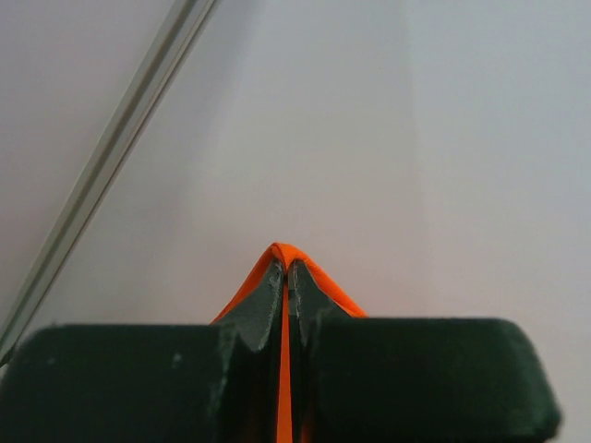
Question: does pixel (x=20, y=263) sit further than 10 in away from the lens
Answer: Yes

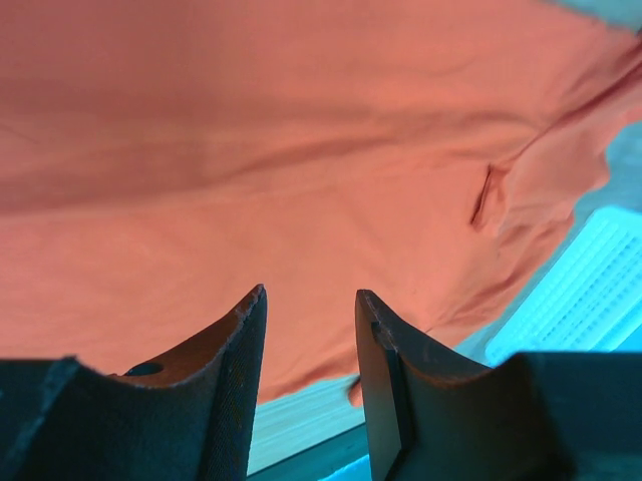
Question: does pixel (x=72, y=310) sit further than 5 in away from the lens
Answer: Yes

